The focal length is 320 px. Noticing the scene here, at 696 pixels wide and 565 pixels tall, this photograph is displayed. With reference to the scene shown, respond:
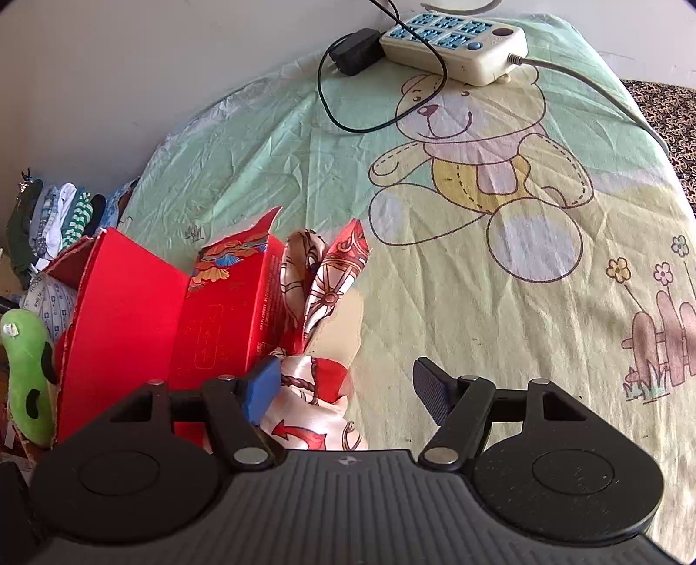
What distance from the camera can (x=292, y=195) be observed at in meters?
0.291

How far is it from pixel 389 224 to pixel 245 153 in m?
0.235

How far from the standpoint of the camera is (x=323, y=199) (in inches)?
10.66

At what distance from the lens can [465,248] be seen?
20.0 cm

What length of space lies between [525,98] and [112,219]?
736 millimetres

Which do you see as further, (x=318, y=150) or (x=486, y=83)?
(x=318, y=150)

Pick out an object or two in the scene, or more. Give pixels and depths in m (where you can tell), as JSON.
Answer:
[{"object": "scarf", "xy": [313, 391], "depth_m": 0.160}, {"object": "white power strip", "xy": [457, 39], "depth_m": 0.247}, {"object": "black adapter", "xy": [357, 50], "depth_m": 0.318}, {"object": "big red storage box", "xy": [117, 321], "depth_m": 0.173}, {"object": "green plush toy", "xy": [26, 370]}]

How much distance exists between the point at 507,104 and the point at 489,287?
0.576 feet

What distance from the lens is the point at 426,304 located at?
0.197 metres

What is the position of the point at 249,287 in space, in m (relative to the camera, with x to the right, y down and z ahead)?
(-0.065, 0.004, 0.205)

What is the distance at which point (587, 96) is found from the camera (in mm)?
196

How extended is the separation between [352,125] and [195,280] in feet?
0.683

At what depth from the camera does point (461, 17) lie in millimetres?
263

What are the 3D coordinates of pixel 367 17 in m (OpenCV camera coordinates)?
(0.026, -0.366, 0.339)

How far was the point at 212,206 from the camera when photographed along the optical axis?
34.3 centimetres

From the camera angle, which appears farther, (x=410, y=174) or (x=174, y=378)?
(x=410, y=174)

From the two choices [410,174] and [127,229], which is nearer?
[410,174]

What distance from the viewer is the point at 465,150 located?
0.756 feet
